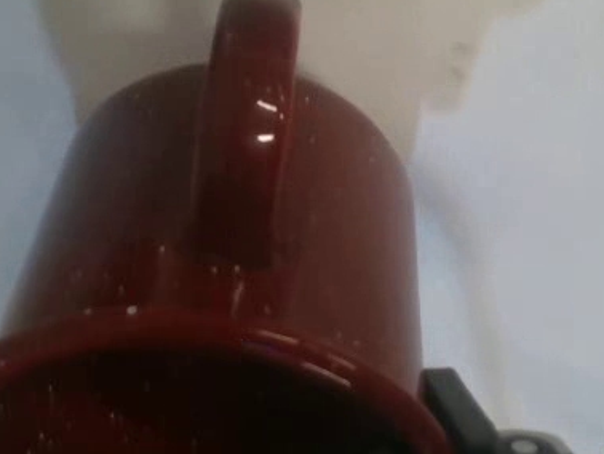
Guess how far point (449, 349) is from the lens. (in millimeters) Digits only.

261

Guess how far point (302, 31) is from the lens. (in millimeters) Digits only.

218

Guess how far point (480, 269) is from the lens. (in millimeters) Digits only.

248

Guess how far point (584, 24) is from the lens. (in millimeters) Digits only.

216

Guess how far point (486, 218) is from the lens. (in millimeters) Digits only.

241

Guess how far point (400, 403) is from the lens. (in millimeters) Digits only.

142

